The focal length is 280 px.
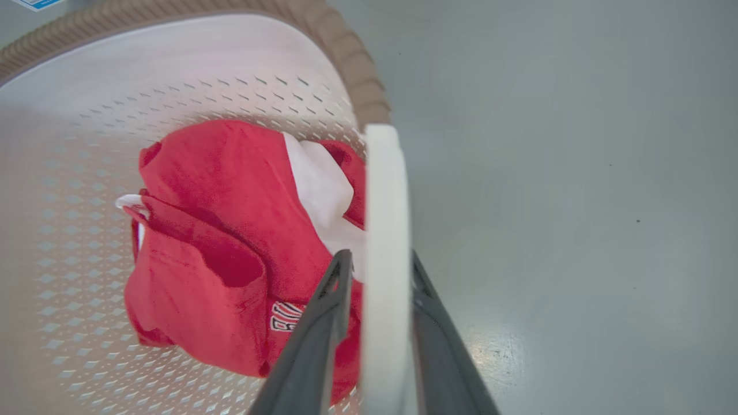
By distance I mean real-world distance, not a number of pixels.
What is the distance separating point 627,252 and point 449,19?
20.3 cm

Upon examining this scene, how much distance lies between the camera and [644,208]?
173 mm

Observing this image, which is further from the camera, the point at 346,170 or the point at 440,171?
the point at 440,171

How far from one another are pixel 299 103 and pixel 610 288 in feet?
0.733

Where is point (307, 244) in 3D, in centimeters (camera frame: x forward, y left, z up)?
(15.6, 3.4, -2.0)

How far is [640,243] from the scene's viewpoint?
0.173 metres

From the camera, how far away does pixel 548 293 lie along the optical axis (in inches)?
7.39

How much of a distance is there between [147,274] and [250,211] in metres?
0.075

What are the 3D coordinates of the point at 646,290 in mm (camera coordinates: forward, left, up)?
(172, -176, -52)

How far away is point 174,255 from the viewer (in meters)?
0.160

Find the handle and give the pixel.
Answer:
(385, 173)

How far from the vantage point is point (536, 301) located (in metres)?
0.190

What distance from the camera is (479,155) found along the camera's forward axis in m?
0.201

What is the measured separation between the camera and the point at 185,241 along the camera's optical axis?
0.160 meters

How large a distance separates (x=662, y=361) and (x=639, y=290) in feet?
0.155

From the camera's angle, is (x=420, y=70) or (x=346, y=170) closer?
(x=346, y=170)

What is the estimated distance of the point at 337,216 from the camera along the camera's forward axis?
0.155m
